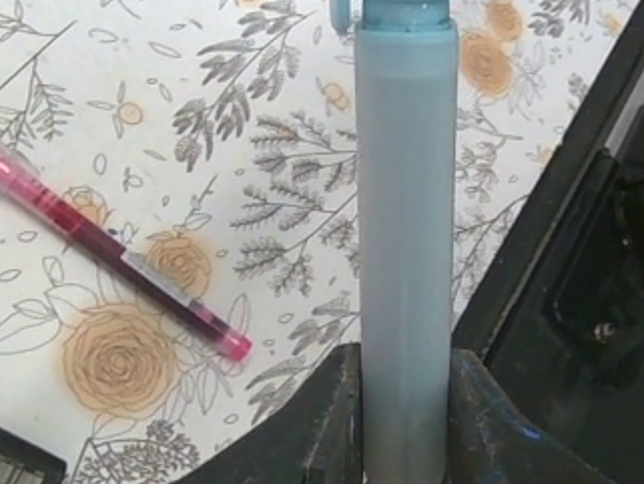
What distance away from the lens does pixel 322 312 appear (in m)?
0.335

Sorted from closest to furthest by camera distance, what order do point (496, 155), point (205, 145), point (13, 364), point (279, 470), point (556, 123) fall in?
1. point (279, 470)
2. point (13, 364)
3. point (205, 145)
4. point (496, 155)
5. point (556, 123)

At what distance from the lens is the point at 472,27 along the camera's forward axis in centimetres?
43.9

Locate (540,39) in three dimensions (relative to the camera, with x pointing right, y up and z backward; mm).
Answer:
(132, 122, -468)

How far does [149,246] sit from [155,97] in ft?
0.206

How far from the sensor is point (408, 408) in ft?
0.396

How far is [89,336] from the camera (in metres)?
0.286

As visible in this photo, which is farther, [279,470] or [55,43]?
[55,43]

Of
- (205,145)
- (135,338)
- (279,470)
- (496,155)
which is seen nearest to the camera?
(279,470)

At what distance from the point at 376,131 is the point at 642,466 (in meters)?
0.367

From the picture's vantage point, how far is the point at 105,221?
302mm

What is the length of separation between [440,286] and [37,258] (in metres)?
0.207

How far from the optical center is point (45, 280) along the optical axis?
28.5cm

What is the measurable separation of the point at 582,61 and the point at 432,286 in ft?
1.366

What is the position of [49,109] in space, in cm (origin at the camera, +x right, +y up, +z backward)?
(-10.0, 4.9, -30.5)

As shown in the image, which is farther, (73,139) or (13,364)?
(73,139)

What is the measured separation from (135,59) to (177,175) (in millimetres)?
51

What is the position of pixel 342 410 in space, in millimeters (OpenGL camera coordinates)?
(3, -23, -108)

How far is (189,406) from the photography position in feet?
0.970

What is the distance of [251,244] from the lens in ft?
1.079

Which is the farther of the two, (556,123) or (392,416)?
(556,123)

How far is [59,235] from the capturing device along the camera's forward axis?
292 millimetres
